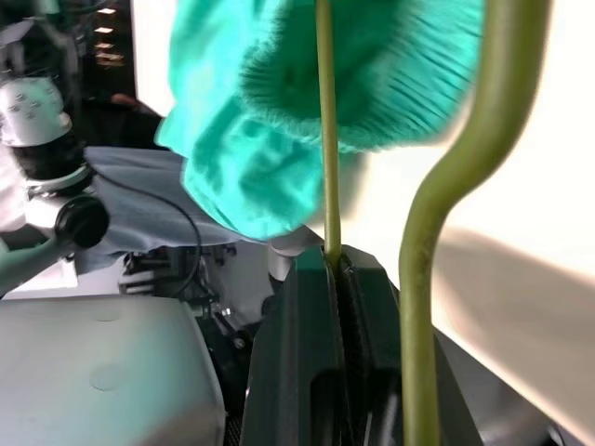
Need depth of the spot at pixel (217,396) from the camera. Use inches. around 9.5 in
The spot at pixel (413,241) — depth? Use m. around 0.054 m
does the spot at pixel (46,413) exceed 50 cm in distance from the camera no
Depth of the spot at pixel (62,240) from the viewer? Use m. around 0.397 m
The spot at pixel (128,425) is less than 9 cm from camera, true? no
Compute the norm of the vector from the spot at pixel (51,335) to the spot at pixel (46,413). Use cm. around 6.6 cm
